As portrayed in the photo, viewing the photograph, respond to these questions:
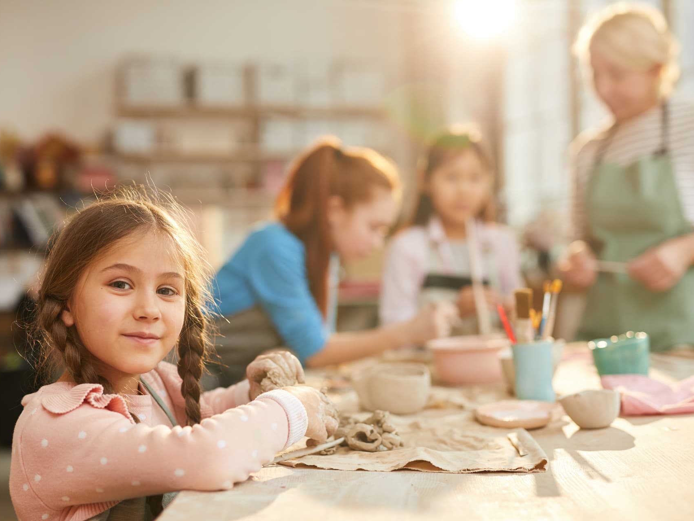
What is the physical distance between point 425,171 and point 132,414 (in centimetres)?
152

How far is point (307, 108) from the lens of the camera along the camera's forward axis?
194 inches

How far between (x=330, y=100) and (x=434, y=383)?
157 inches

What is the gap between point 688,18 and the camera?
8.91 ft

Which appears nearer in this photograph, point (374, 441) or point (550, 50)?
point (374, 441)

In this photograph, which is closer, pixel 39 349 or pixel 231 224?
pixel 39 349

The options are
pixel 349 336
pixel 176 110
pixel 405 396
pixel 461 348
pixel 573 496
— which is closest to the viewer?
pixel 573 496

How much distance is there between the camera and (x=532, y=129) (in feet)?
13.2

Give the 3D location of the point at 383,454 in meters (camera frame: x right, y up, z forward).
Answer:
(0.04, -0.23, 0.77)

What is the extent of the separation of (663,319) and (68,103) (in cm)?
448

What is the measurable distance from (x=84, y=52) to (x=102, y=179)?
1.06m

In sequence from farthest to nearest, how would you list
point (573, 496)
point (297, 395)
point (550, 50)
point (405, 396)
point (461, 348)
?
point (550, 50) > point (461, 348) > point (405, 396) > point (297, 395) > point (573, 496)

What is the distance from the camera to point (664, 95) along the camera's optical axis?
71.4 inches

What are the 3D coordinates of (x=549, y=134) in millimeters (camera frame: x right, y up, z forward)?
(1209, 749, 3870)

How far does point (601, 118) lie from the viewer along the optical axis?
3.35 meters

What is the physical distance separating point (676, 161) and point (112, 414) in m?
1.51

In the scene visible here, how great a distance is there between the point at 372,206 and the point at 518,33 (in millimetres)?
2922

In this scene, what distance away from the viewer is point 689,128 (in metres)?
1.63

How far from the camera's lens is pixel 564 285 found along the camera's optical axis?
10.2 feet

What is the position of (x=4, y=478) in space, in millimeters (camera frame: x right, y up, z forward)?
(-1792, -1141, 3443)

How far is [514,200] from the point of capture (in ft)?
13.9

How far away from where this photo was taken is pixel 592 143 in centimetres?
185

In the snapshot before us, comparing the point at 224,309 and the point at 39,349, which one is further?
the point at 224,309
